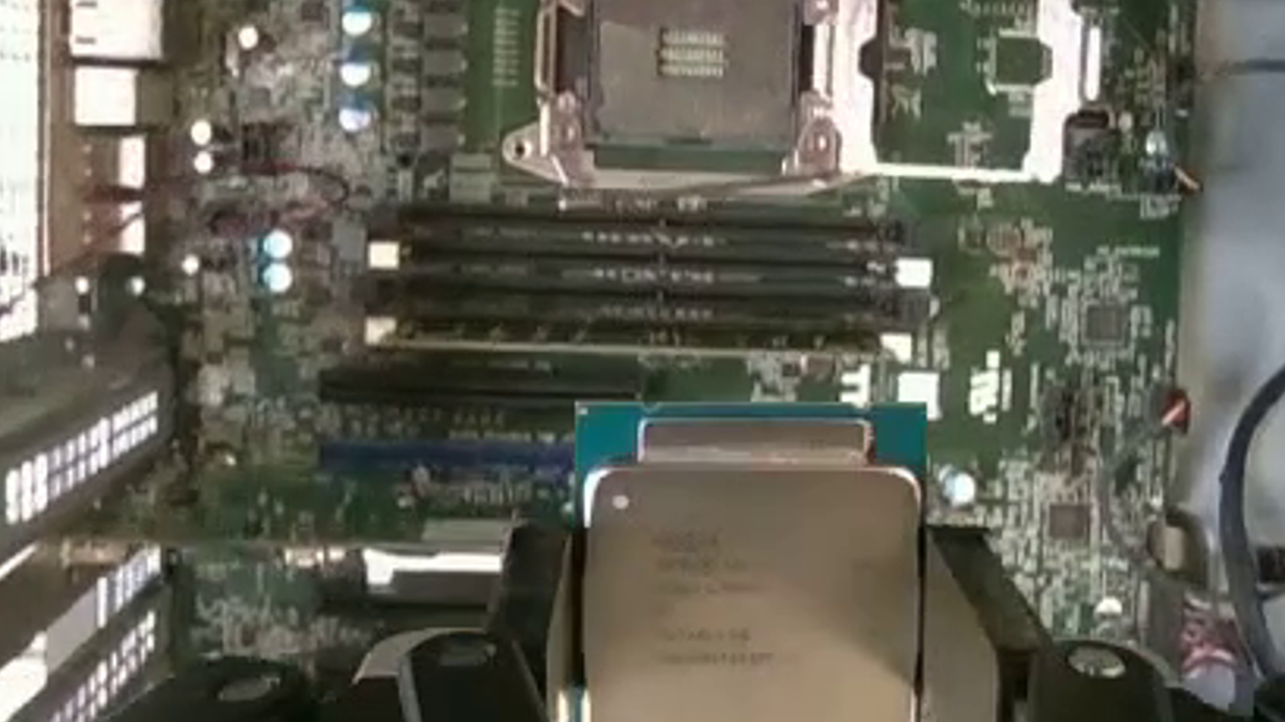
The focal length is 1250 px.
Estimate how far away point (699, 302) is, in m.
0.350
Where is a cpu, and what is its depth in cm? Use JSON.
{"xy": [755, 610], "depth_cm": 15.7}
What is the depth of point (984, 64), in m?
0.350
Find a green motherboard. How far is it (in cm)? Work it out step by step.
Pixel: (1028, 274)
Opposite edges: (181, 179), (1180, 205)
Apparent span = √((1180 − 181)² + (205 − 179)²) = 999 px
Actual span ≈ 28.1 cm
Depth = focal length × actual span ÷ apparent span = 1250 × 28.1 ÷ 999 = 35.2 cm
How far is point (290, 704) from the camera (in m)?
0.101
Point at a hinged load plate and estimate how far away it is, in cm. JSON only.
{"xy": [975, 58], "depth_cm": 35.0}
